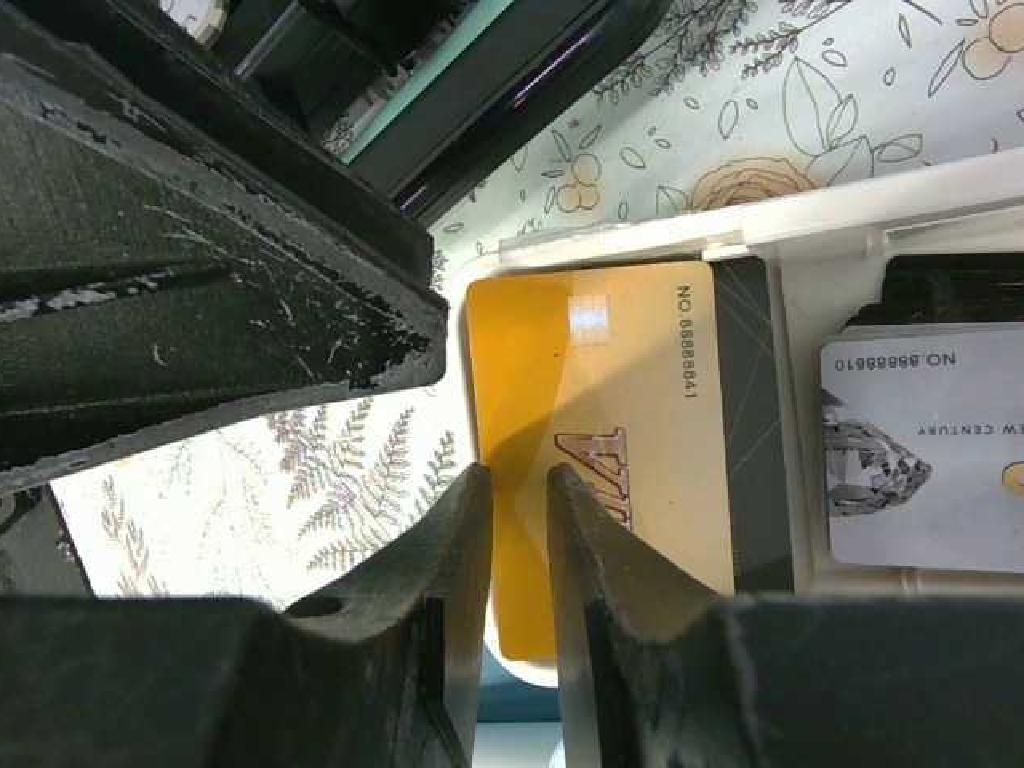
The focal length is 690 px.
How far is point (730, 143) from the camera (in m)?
0.187
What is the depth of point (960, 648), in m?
0.032
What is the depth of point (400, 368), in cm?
10.9
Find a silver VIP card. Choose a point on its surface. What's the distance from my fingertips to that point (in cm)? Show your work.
Where the fingertips would meet: pixel (518, 477), depth ≈ 14.9 cm
Silver VIP card: pixel (1007, 431), depth ≈ 15.0 cm
Ahead = object depth − fingertip depth = 15.0 − 14.9 = 0.1 cm
Right of the fingertips ≈ 10.7 cm
Down from the fingertips ≈ -1.0 cm
Straight-line distance = √(ahead² + right² + down²) = √(0.1² + 10.7² + (-1.0)²) = 10.7 cm
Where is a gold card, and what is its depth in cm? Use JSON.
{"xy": [592, 340], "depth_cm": 15.0}
